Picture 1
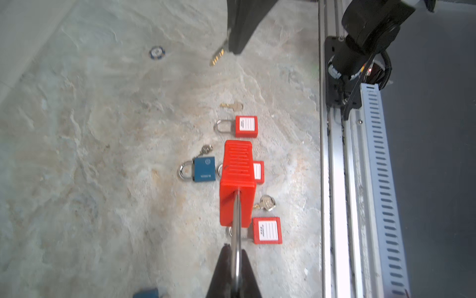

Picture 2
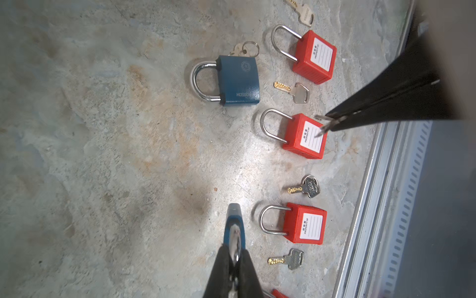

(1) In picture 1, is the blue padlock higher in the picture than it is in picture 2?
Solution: no
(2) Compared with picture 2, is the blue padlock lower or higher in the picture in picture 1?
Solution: lower
